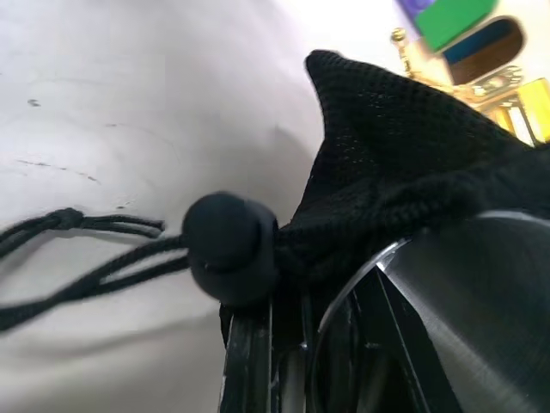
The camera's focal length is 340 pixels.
Operator: Estimate the true distance between point <333, 309> and point <341, 109>.
Robot: About 6.2cm, straight-line.
Operator: Estimate the true distance between point <259, 88> and point <280, 322>.
Robot: About 13.1cm, straight-line.
Operator: Estimate the true distance between point <201, 206> and point <130, 385>.
Robot: About 6.1cm, straight-line.
Operator: Could you estimate how far point <130, 385> is from the camera?
Robot: I'd estimate 9.2cm.
Operator: How far back from the lens is point <341, 109>?
Robot: 10.2cm.
Operator: please estimate depth for point <201, 206>
Robot: 6.5cm.
Operator: How far does point <333, 309> lie from the point of view of this shot?
Robot: It's roughly 6.5cm from the lens.
